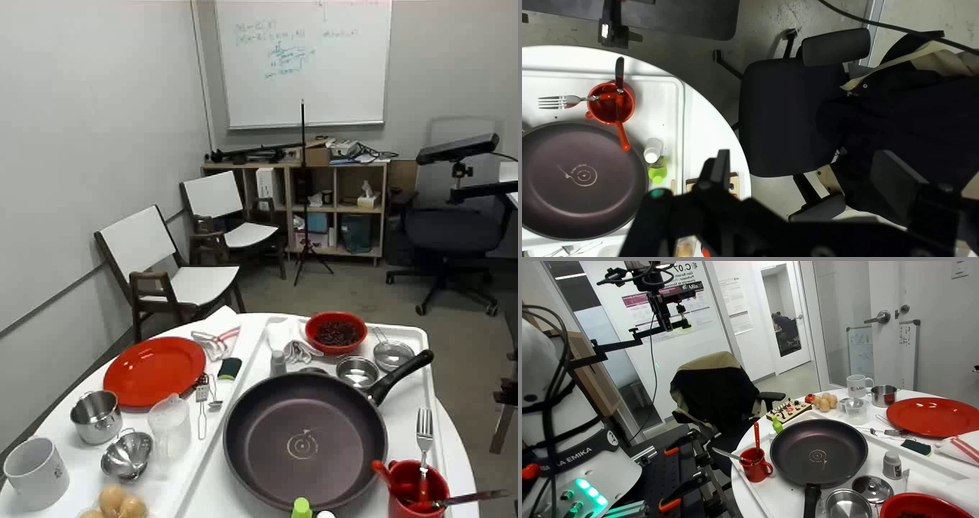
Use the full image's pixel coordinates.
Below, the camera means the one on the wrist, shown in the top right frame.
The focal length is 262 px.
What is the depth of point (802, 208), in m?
0.93
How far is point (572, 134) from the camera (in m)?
0.61
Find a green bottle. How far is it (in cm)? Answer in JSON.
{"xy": [659, 169], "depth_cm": 60.5}
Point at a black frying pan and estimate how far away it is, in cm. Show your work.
Pixel: (582, 178)
Endpoints: (584, 124), (584, 239)
Size in the image = 239 − 124 = 115 px
Real size ≈ 28.4 cm
Distance = focal length × real size ÷ size in the image = 262 × 28.4 ÷ 115 = 64.7 cm
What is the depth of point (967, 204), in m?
0.11
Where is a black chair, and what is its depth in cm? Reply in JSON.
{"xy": [786, 117], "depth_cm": 101.8}
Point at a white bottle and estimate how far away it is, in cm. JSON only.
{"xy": [652, 152], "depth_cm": 61.6}
